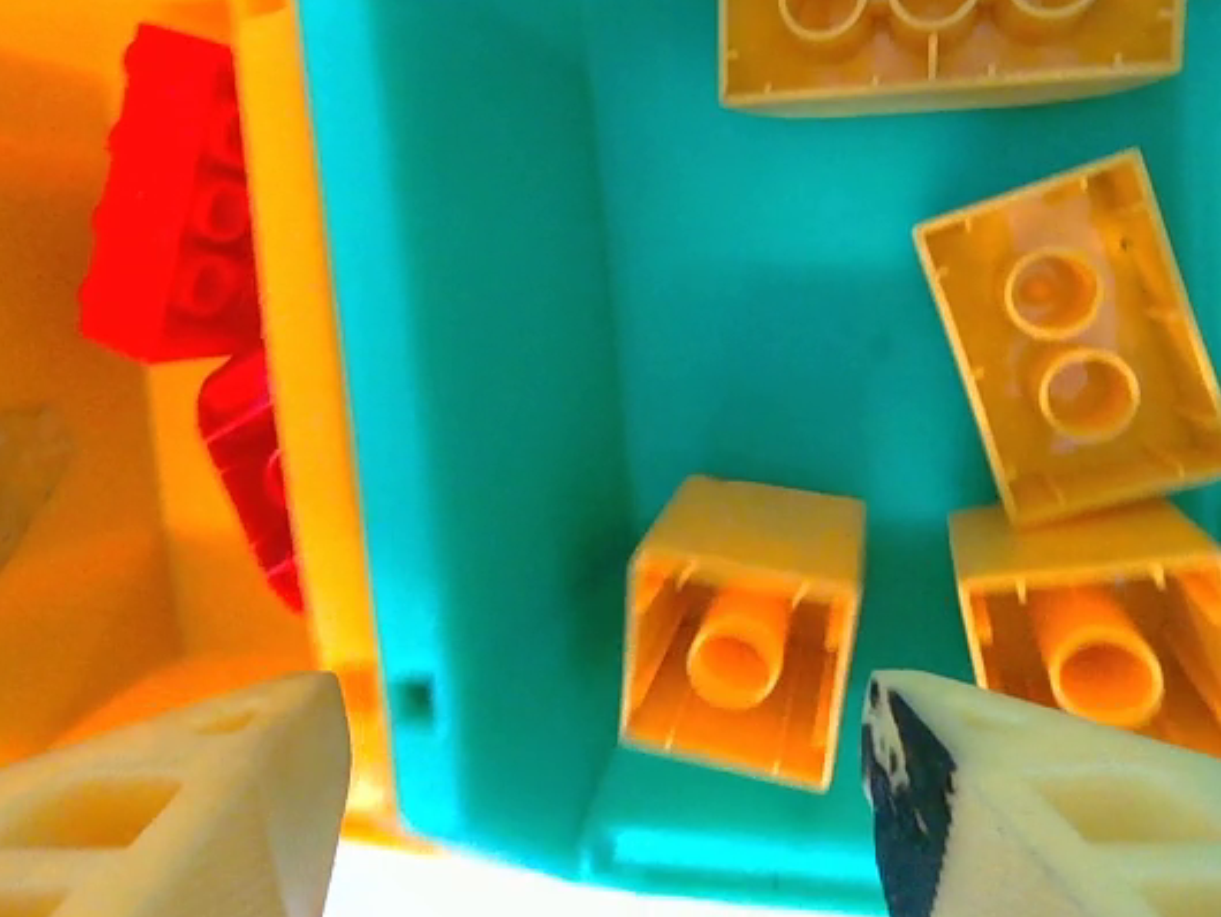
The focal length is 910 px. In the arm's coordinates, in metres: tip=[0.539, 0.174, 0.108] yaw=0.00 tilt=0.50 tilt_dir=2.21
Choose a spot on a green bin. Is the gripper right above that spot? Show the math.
Green bin: pixel (484, 284)
Going straight down, the gripper lands at: (696, 593)
Error right in the picture ≈ -0.026 m
Error up in the picture ≈ 0.047 m
Picture right, in the arm's axes = (cos(yaw), sin(yaw)) = (cos(0.00), sin(0.00)) = (1.000, 0.000)
Picture up, in the arm's axes = (-sin(yaw), cos(yaw)) = (0.000, 1.000)
Move = error right × picture right + error up × picture up = -0.026 × (1.000, 0.000) + 0.047 × (0.000, 1.000) = (-0.026, 0.047) m
New position = tip + move = (0.539, 0.174) + (-0.026, 0.047) = (0.513, 0.221) m
Distance to move = √((-0.026)² + 0.047²) = 0.054 m
Lined up (within 0.02 m)? 0.054 ≥ 0.02, so no
